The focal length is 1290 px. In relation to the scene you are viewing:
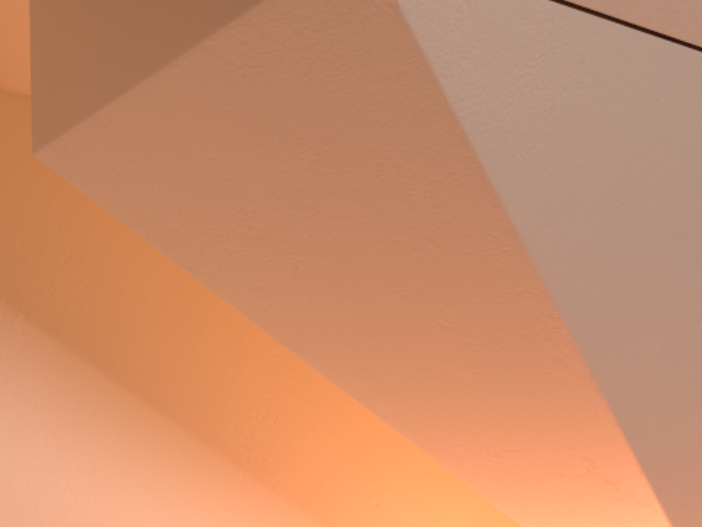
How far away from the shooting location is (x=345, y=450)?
302cm

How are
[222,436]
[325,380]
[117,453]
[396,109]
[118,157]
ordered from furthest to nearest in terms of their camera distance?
[325,380] → [222,436] → [117,453] → [118,157] → [396,109]

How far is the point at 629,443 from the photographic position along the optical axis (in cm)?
214

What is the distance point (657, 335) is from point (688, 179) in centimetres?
26

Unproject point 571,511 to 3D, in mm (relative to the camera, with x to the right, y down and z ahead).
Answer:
(406, 459, 2409)

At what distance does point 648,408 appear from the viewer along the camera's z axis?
2128 mm

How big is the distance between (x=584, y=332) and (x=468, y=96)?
1.58 ft

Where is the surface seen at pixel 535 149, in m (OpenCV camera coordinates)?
(0.24, -0.15, 1.75)

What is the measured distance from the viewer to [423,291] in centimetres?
198

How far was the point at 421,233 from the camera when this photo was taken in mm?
1863

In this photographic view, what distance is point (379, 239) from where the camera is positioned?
1908mm

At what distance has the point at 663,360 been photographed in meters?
2.09

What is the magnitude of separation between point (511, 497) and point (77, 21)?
1177 mm

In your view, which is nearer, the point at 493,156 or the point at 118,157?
the point at 493,156

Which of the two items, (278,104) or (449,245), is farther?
(449,245)

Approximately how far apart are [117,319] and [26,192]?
0.32 m

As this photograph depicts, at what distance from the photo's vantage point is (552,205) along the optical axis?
1807 millimetres

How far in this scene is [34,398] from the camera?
2520 millimetres

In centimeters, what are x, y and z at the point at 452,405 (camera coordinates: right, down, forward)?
(17, 24, 223)

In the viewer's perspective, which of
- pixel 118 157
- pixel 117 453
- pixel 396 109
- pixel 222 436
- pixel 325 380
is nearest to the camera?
pixel 396 109

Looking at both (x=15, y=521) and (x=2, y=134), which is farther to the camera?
(x=2, y=134)

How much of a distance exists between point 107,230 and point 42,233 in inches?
6.1

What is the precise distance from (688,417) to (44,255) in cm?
129
